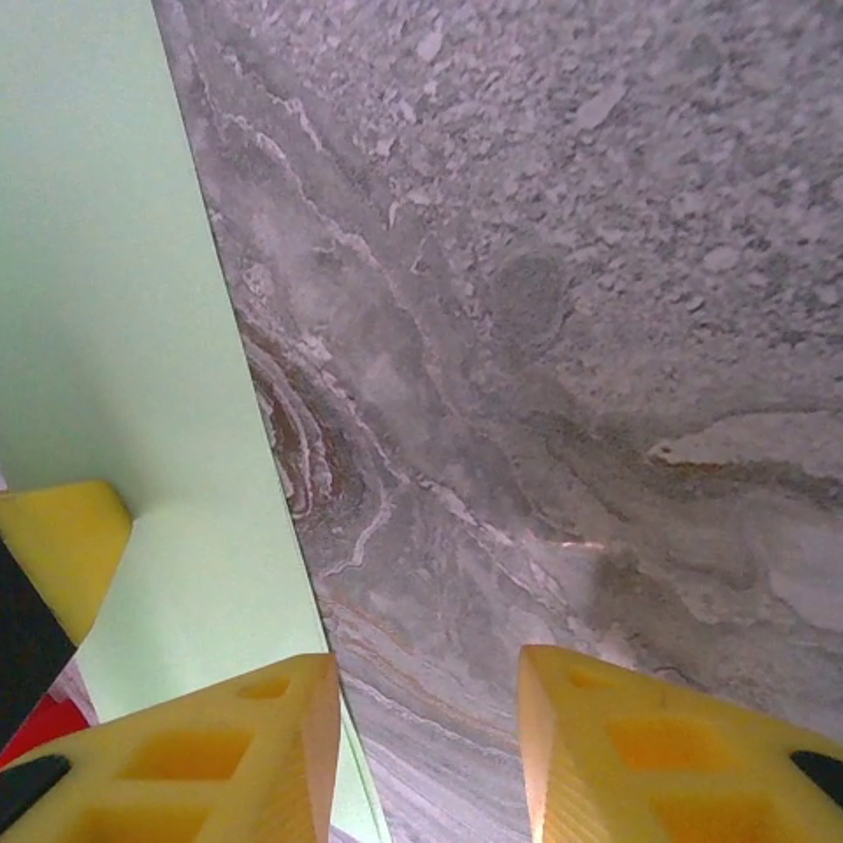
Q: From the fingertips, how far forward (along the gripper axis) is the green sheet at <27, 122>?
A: ~8.4 centimetres
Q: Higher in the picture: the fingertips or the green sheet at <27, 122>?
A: the green sheet at <27, 122>
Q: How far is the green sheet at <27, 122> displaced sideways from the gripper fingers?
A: 8.2 centimetres to the left
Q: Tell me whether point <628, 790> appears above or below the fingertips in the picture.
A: below
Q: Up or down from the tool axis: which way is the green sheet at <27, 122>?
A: up
